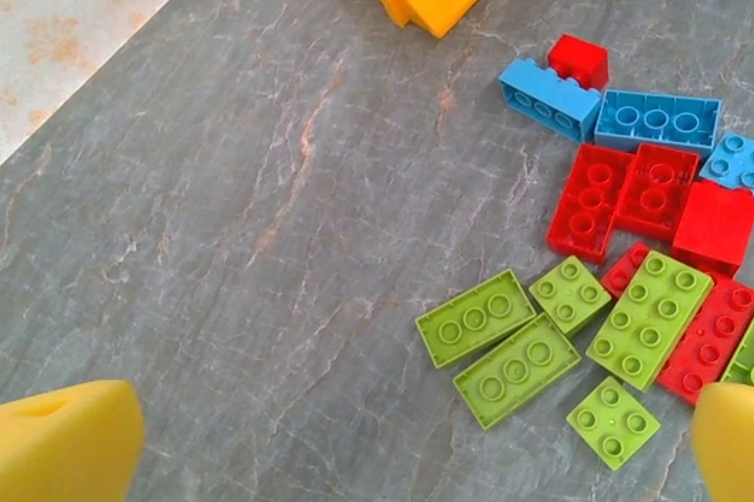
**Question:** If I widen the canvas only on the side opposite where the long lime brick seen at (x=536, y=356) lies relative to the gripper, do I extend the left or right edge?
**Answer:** left

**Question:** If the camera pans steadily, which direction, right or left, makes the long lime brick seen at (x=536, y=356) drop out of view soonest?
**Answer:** left

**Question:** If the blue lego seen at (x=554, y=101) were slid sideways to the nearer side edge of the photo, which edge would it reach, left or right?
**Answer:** right

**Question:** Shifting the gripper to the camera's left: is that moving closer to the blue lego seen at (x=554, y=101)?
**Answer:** no

